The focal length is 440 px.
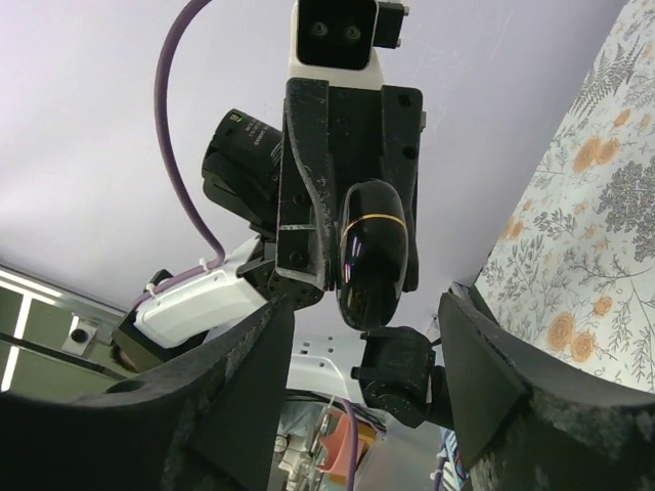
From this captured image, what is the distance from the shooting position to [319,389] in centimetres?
47.6

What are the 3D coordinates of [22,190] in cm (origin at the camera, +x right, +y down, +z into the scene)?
(-51.3, -9.2, 79.0)

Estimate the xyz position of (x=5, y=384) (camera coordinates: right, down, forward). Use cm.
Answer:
(-192.2, 83.3, 280.4)

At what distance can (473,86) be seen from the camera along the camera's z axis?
2.223 ft

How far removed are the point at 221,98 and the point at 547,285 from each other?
551 mm

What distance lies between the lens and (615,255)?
0.369 m

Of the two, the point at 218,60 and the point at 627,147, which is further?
the point at 218,60

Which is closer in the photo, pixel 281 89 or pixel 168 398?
pixel 168 398

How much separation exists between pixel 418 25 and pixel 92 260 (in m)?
0.676

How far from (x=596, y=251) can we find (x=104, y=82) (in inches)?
28.87

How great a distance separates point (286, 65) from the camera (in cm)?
69.1

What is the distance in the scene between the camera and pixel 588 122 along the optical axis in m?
0.511

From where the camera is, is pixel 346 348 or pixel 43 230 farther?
pixel 43 230

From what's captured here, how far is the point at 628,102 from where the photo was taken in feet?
1.451

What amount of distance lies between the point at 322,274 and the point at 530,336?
0.366 metres

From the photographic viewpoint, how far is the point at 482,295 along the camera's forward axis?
0.622m

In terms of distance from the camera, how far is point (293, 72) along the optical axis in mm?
253

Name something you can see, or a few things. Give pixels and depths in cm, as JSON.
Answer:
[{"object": "case", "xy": [372, 262], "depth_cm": 14.0}]
